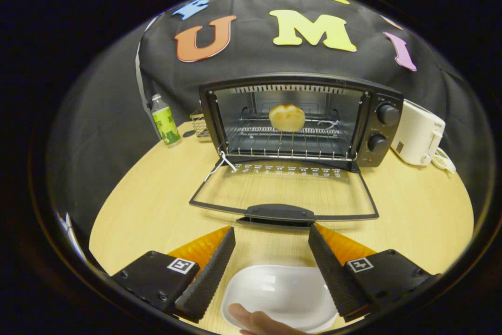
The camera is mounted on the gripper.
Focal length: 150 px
Input: Set the gripper width for the round pale bun @ x=287, y=117: how wide is it?
[A] 3.8cm
[B] 1.2cm
[C] 2.1cm
[D] 6.7cm
Output: [D] 6.7cm
Input: Which sits further from the lens, the black toaster oven @ x=379, y=125 or the green-labelled bottle @ x=165, y=121?
[A] the green-labelled bottle
[B] the black toaster oven
Output: [A] the green-labelled bottle
Input: How far away does the round pale bun @ x=287, y=117 sit from the point where this was shot?
[A] 42.7cm
[B] 71.6cm
[C] 25.5cm
[D] 15.2cm
Output: [C] 25.5cm
